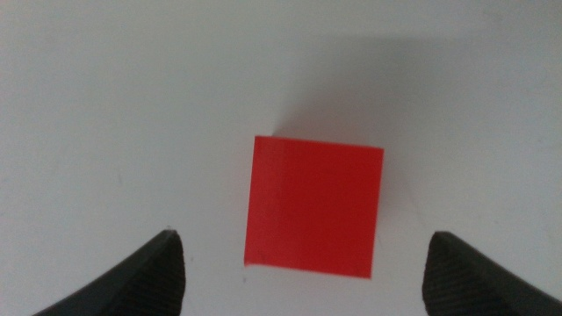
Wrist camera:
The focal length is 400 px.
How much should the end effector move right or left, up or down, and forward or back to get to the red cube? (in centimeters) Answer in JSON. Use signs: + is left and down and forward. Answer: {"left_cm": -0.6, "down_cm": -0.6, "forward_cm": 4.2}
